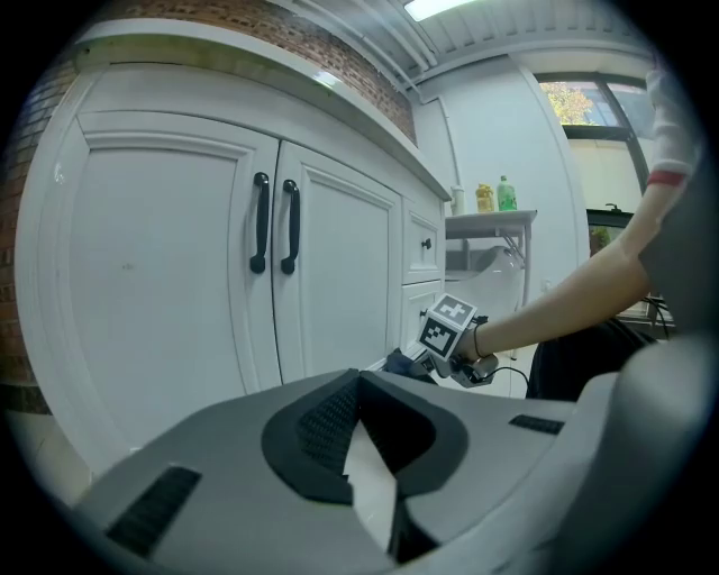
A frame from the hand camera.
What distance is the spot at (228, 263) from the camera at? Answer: about 16.0cm
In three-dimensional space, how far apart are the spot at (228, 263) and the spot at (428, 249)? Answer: about 52.1cm
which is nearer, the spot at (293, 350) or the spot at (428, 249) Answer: the spot at (293, 350)
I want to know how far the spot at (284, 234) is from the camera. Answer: about 20.1cm
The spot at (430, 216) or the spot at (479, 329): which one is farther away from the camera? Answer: the spot at (430, 216)
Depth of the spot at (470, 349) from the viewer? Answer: about 22.6cm
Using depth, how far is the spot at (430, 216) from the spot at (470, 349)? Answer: about 45.1cm
